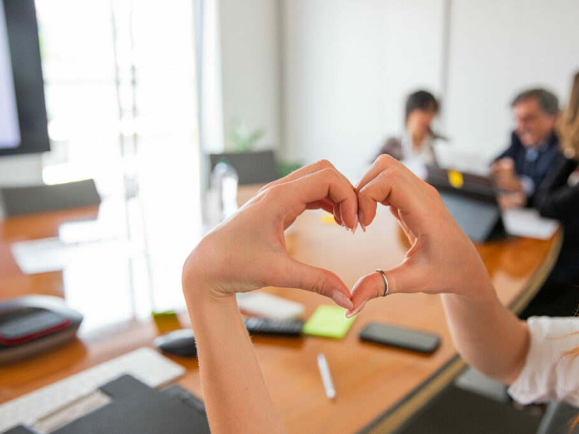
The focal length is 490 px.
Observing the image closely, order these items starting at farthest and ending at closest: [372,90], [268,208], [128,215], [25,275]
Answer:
[372,90]
[128,215]
[25,275]
[268,208]

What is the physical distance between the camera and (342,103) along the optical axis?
17.2 feet

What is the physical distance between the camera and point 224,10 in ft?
16.0

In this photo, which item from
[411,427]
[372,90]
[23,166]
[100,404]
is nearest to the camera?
[100,404]

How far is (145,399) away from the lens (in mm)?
720

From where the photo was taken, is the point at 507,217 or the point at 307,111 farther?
the point at 307,111

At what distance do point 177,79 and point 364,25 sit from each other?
6.48 feet

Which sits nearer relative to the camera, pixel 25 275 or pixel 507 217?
pixel 25 275

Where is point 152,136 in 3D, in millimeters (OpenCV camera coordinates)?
(-1387, -813, 4933)

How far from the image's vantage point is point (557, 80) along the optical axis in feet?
12.8

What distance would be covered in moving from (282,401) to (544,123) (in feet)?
9.60

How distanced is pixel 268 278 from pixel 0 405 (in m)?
0.53

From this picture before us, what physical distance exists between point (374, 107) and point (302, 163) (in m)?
1.03

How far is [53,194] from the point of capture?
223 cm

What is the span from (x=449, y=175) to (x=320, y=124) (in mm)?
3699

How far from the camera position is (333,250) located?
5.30ft

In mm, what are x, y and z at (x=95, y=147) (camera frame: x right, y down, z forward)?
(-1810, -647, 4539)

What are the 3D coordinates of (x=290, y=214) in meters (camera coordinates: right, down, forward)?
(0.00, 0.00, 0.58)

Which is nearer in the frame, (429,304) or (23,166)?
(429,304)

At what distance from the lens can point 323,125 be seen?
5.44 metres

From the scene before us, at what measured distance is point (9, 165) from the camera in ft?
12.6

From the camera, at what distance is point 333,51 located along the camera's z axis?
521 cm

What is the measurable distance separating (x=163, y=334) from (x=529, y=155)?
2.90 m
